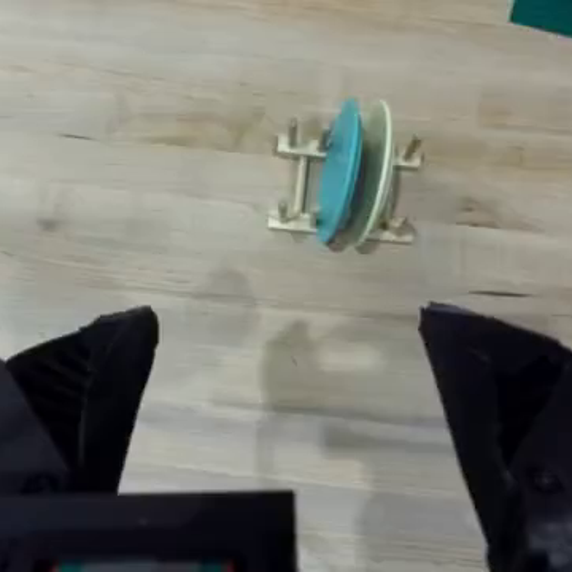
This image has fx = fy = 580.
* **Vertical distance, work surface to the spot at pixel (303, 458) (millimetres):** 0
